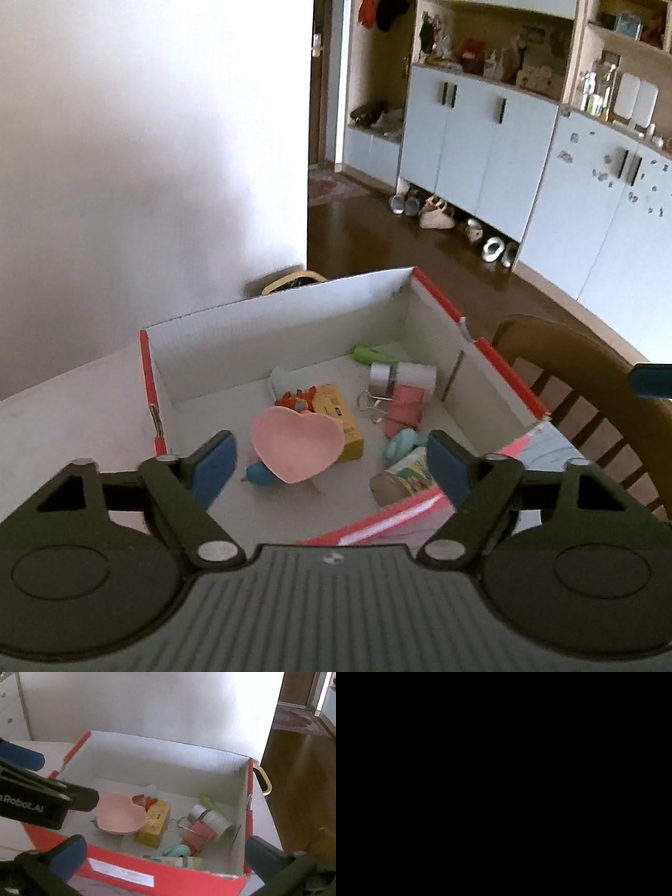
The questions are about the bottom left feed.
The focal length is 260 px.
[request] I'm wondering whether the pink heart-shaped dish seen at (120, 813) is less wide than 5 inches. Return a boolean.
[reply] true
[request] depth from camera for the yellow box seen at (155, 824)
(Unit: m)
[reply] around 0.382 meters
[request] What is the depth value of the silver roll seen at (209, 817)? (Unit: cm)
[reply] around 38.3 centimeters
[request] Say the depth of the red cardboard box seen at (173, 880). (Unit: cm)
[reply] around 26.8 centimeters
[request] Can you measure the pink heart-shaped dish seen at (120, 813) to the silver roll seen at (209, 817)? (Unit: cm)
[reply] around 13.2 centimeters
